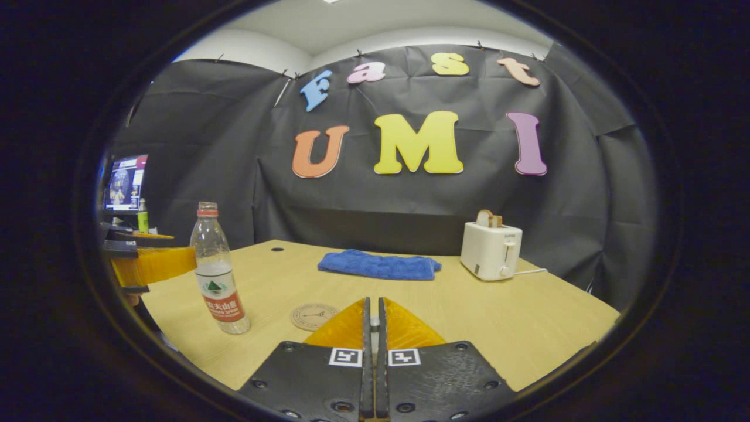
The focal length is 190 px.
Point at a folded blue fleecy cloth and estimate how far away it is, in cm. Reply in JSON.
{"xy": [378, 265], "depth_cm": 59.2}
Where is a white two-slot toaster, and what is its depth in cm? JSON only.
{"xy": [489, 251], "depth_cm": 44.6}
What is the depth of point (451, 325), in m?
0.277
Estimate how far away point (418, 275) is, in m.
0.525
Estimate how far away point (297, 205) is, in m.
0.932
